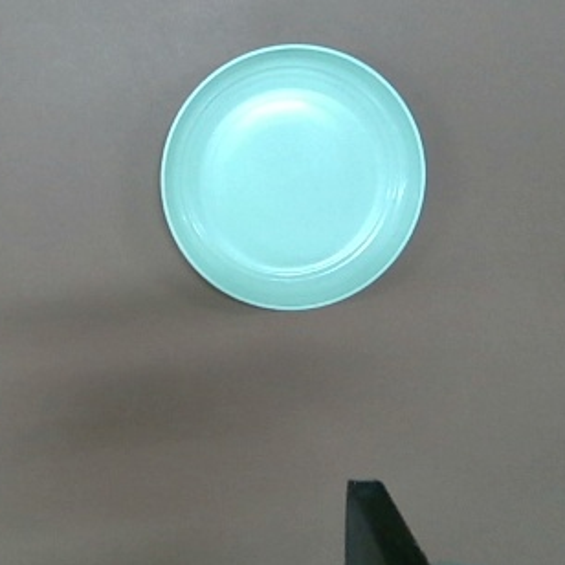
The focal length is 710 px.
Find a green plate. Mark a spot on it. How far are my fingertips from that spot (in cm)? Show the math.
Where the fingertips would meet: at (139, 496), depth ≈ 16.4 cm
Green plate: at (294, 166), depth ≈ 54.3 cm
Forward = object depth - fingertip depth = 54.3 - 16.4 = 37.9 cm
Right of the fingertips ≈ 9.5 cm
Down from the fingertips ≈ -11.0 cm
Straight-line distance = sqrt(forward^2 + right^2 + down^2) = sqrt(37.9^2 + 9.5^2 + (-11.0)^2) = 40.6 cm
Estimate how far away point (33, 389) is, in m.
0.57
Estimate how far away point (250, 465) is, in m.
0.58
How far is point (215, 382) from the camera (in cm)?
57.3
